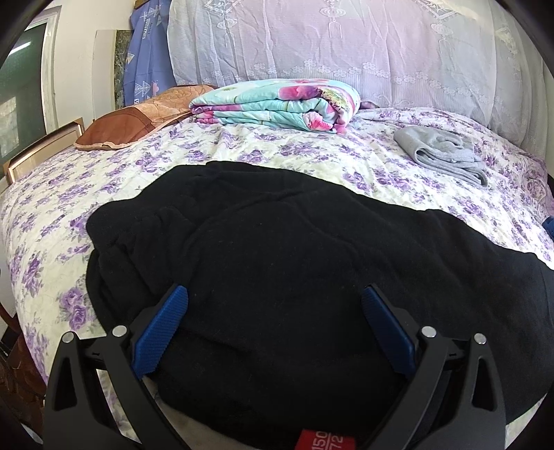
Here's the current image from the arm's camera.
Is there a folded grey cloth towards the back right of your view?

Yes, a folded grey cloth is lying there.

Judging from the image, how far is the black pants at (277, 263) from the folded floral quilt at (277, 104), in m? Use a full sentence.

Between the black pants at (277, 263) and the folded floral quilt at (277, 104), the distance is 0.443 m.

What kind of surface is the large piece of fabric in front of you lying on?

It is lying on what looks like a bed with a floral-patterned cover.

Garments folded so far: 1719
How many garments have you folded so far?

1719 garments

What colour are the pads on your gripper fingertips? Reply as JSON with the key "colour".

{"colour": "blue"}

